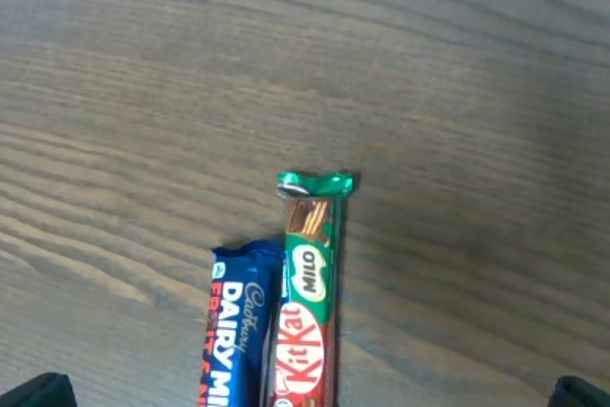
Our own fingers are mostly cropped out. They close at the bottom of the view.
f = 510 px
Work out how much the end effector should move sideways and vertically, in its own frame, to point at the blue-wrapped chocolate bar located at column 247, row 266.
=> You'd move 3cm to the left and 6cm down.
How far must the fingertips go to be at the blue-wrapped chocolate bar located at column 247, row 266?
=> 16cm in a straight line.
